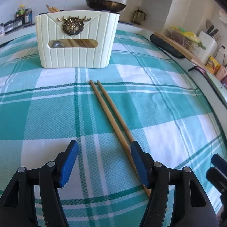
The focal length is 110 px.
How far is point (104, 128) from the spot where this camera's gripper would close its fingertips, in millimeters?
22

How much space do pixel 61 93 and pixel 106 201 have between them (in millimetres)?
169

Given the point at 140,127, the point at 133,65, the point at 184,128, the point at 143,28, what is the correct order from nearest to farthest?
1. the point at 140,127
2. the point at 184,128
3. the point at 133,65
4. the point at 143,28

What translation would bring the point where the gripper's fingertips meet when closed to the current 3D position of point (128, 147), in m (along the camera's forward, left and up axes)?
(0.001, -0.031, -0.005)

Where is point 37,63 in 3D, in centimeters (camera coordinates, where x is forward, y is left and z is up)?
(19.7, 18.6, 12.7)

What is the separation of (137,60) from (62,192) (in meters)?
0.350

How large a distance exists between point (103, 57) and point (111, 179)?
0.695 ft

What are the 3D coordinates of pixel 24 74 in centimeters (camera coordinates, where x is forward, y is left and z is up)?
(16.8, 19.5, 9.0)

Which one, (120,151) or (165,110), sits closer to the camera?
(120,151)

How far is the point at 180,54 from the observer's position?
0.335 m

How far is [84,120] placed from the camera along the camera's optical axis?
0.465 feet

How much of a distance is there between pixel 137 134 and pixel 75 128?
85 millimetres

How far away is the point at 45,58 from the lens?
170mm

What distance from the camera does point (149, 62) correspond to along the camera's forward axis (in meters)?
0.307

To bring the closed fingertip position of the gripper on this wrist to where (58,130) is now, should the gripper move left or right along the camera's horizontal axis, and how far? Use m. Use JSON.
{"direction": "left", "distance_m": 0.059}

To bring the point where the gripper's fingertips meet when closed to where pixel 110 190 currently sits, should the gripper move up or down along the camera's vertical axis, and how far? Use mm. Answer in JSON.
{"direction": "down", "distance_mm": 47}

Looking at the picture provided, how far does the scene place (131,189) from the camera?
102 mm

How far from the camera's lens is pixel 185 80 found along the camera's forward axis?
0.308 metres

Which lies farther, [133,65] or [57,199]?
[133,65]

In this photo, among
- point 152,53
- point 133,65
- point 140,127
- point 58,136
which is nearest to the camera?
point 58,136

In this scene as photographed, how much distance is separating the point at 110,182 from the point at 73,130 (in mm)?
79

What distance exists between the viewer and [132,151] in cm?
11.2

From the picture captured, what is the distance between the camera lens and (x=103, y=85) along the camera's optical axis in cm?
19.1

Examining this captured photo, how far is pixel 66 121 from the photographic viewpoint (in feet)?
0.439

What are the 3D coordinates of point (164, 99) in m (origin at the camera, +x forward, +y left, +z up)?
(0.210, -0.108, 0.029)

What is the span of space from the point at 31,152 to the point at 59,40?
0.192m

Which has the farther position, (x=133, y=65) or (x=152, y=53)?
(x=152, y=53)
